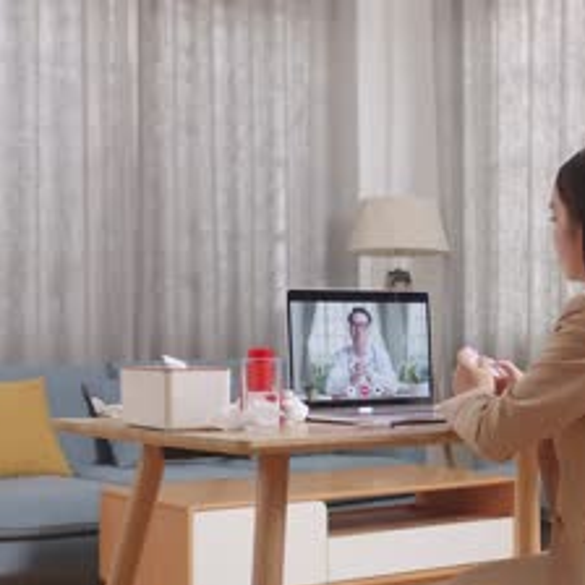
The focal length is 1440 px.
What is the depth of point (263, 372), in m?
2.80
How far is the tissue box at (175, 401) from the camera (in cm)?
269.6
